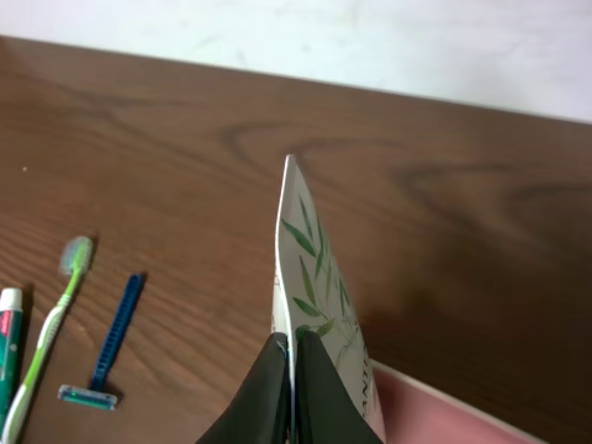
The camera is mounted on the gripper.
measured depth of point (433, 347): 30 centimeters
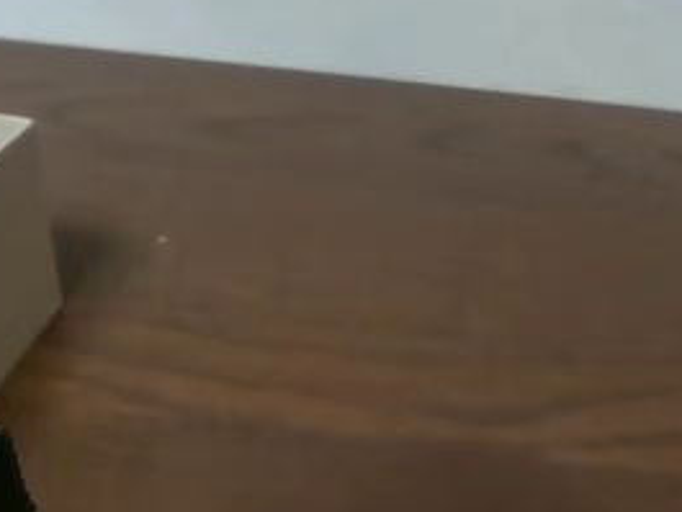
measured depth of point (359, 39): 60 centimeters
